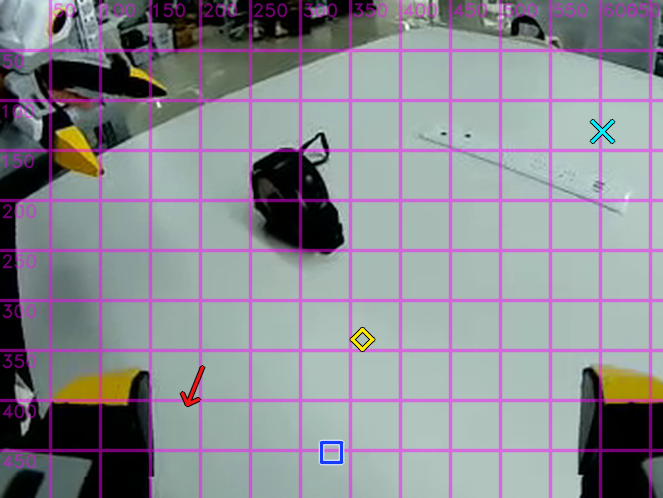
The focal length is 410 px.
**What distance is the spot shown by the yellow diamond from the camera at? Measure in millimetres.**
From the viewpoint of this photo, the spot shown by the yellow diamond is 316 mm away.

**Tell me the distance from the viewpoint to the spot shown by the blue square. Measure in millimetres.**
The camera is separated from the spot shown by the blue square by 249 mm.

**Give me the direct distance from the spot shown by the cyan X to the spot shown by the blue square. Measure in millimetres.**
The spot shown by the cyan X and the spot shown by the blue square are 566 mm apart.

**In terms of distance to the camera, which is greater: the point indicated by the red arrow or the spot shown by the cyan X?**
Checking the point indicated by the red arrow against the spot shown by the cyan X, the farther from the camera turns out to be the spot shown by the cyan X.

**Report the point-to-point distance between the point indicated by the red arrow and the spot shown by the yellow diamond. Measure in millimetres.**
The point indicated by the red arrow and the spot shown by the yellow diamond are 148 mm apart.

